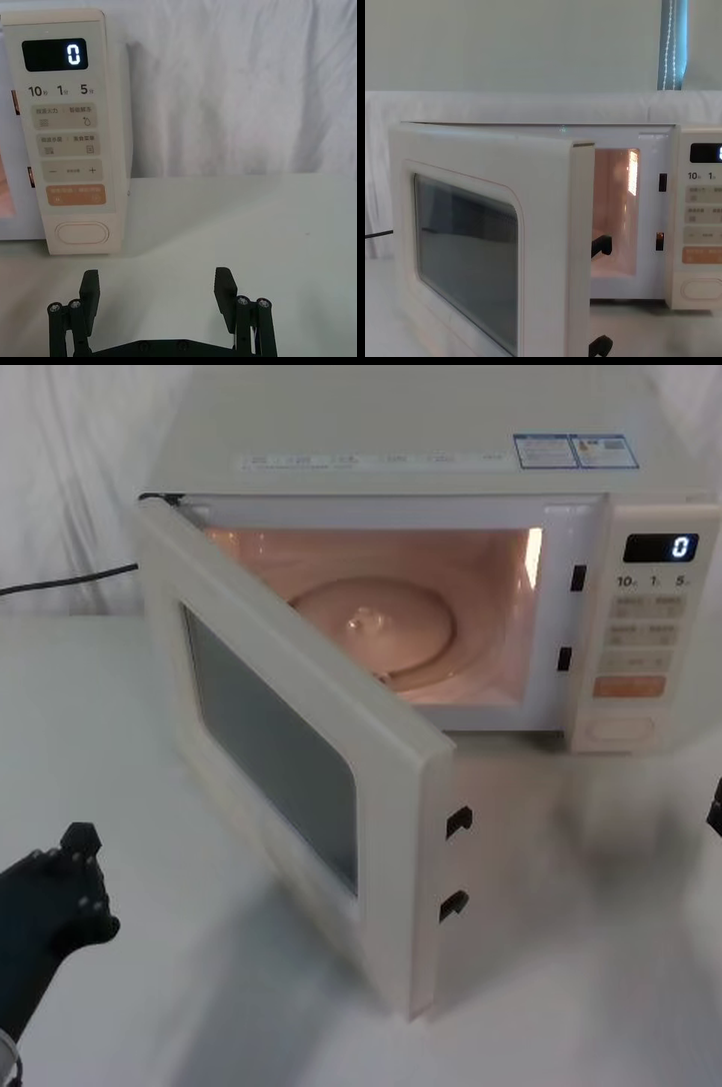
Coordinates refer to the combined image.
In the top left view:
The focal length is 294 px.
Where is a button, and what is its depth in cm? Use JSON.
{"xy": [81, 234], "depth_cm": 31.1}
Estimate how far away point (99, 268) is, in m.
0.324
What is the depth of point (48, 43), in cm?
23.4
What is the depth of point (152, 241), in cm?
36.4
